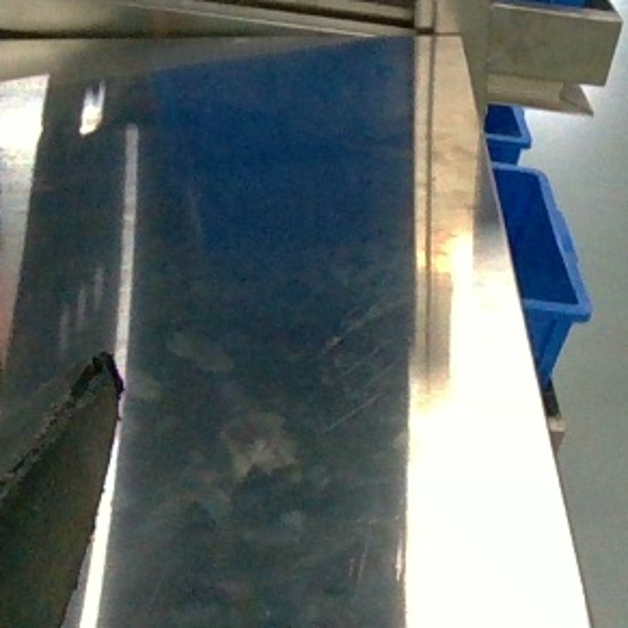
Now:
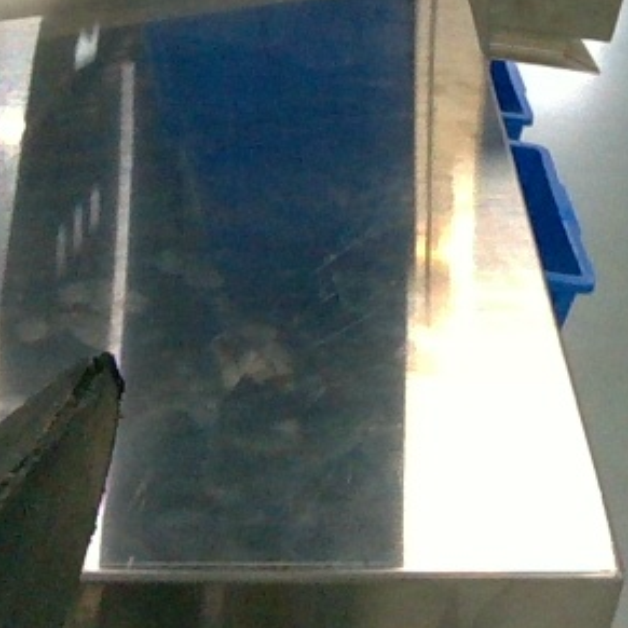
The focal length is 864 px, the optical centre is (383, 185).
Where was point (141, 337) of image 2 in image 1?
[155, 425]
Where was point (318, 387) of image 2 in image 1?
[322, 478]
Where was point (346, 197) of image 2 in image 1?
[347, 274]
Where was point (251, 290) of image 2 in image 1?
[259, 375]
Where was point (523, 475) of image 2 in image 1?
[511, 569]
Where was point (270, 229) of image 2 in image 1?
[276, 309]
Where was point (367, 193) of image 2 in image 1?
[368, 269]
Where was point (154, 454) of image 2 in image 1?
[171, 547]
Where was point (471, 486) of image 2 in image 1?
[464, 580]
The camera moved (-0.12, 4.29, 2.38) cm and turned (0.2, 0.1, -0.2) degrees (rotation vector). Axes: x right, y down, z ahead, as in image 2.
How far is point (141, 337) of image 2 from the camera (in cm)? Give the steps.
Match in image 1: (155, 425)
Lens distortion: small
With the camera's turn undone = (155, 425) rotated by (-0.2, -0.1, 0.2) degrees = (152, 428)
Shift in y = 428 − 337 = 91 px
Pixels from centre = 428 − 185 = 243 px
Depth = (focal length × move down − pixels from centre × move ahead) ÷ shift = (864 × 4.29 − 243 × 2.38) ÷ 91 = (3706.56 − 578.34) ÷ 91 = 3128.22 ÷ 91 = 34.4 cm
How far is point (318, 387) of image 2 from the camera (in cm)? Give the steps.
Match in image 1: (322, 478)
Lens distortion: small
With the camera's turn undone = (322, 478) rotated by (-0.2, -0.1, 0.2) degrees = (319, 481)
Shift in y = 481 − 387 = 94 px
Pixels from centre = 481 − 185 = 296 px
Depth = (focal length × move down − pixels from centre × move ahead) ÷ shift = (864 × 4.29 − 296 × 2.38) ÷ 94 = (3706.56 − 704.48) ÷ 94 = 3002.08 ÷ 94 = 31.9 cm
